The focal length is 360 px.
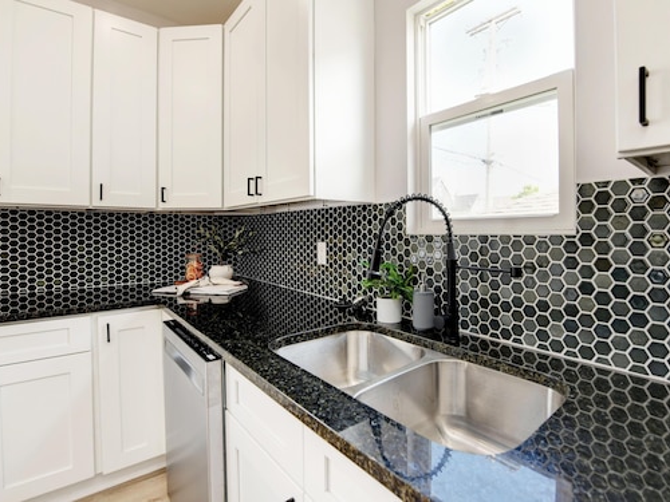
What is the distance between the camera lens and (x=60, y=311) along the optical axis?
176 centimetres

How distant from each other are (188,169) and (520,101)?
1.86 meters

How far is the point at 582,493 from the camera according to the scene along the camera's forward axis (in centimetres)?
45

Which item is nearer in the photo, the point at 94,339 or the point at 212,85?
the point at 94,339

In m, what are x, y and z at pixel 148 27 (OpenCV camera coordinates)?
(-1.06, -1.28, 2.20)

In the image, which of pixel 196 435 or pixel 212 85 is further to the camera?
pixel 212 85

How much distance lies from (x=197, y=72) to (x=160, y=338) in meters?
1.52

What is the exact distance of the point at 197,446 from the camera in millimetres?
1297

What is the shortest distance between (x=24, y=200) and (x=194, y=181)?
2.55 ft

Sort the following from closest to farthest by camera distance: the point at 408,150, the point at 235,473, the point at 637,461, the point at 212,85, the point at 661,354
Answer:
the point at 637,461 → the point at 661,354 → the point at 235,473 → the point at 408,150 → the point at 212,85

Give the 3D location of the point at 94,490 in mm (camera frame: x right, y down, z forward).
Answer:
(-1149, 1158, 1875)

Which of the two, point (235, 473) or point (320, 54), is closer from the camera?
point (235, 473)

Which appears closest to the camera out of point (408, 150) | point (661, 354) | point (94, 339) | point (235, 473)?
point (661, 354)

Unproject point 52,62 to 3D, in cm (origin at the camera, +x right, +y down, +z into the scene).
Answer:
(-141, -96, 199)

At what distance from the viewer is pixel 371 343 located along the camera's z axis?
1.32 meters

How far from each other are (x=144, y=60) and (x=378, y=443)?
244cm

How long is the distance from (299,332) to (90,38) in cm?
199

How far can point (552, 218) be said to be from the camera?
989mm

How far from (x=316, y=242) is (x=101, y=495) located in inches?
63.2

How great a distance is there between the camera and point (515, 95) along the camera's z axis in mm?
1096

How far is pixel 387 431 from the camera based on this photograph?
2.09 feet

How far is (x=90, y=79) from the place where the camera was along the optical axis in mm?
2067

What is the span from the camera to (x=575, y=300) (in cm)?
91
